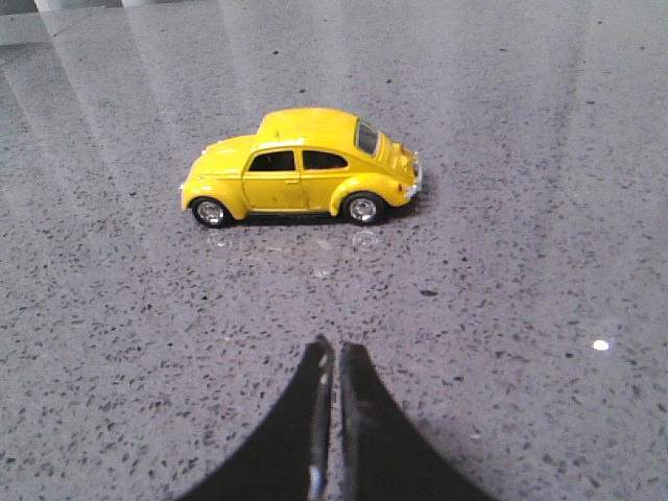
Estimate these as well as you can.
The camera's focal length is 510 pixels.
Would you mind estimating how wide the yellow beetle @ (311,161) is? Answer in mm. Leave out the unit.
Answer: 47
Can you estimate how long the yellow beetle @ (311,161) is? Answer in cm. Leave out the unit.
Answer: 10.5
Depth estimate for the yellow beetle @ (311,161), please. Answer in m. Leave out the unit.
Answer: 0.214
